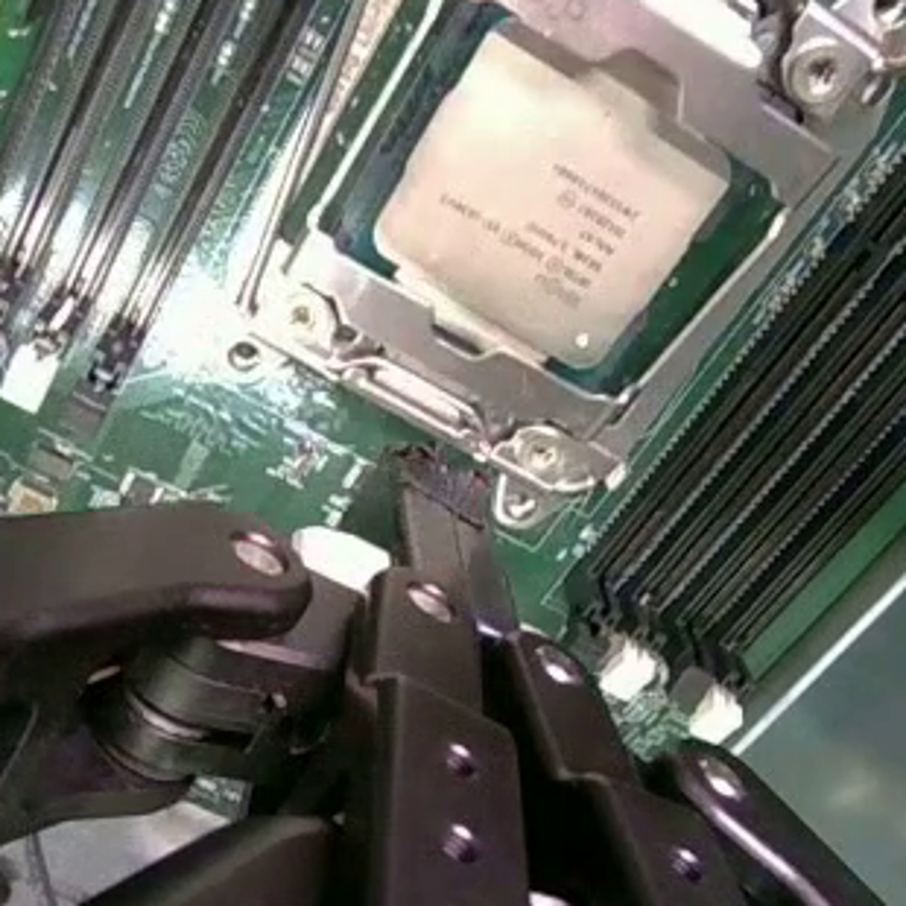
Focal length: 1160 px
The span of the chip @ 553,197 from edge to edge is 0.04 m.
